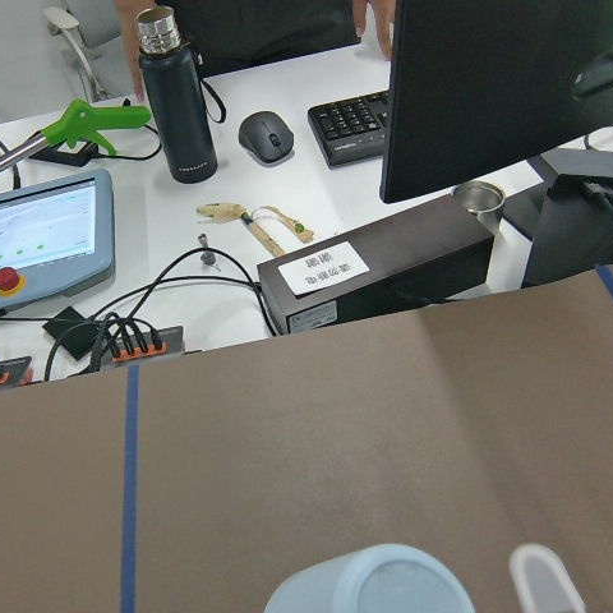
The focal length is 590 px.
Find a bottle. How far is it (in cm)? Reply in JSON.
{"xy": [167, 58], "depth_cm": 72.1}
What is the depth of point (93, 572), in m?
0.40
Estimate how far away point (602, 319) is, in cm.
45.9
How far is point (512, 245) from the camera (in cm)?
66.3
